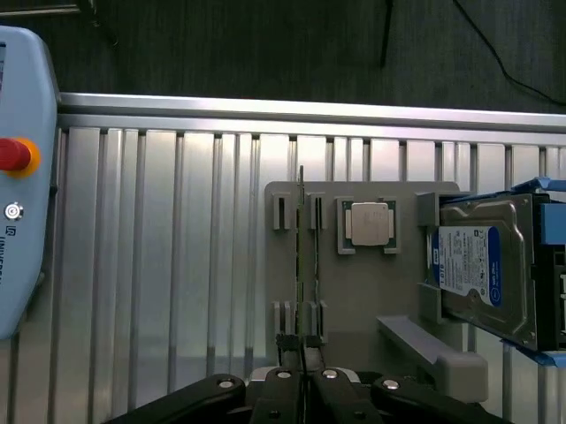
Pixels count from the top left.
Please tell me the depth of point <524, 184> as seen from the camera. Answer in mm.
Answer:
Around 231 mm.
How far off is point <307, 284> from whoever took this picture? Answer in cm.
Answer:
Somewhere near 35.7 cm.
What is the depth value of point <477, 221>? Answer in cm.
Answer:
Point <477, 221> sits about 27.5 cm away.
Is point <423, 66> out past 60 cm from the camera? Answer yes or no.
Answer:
yes
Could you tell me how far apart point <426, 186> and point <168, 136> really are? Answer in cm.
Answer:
~27.9 cm
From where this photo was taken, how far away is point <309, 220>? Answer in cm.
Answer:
The camera is 34.5 cm from point <309, 220>.
